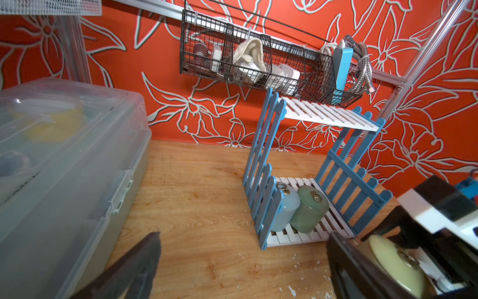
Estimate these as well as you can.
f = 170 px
Question: Suppose you trimmed away the left half of the picture. Would most of the green canister near <312, 209> remain?
[A] no
[B] yes
Answer: [B] yes

Question: If the image were flipped top to bottom before planning, on which side, right or left, would the green canister near <312, 209> appear?
[A] left
[B] right
Answer: [B] right

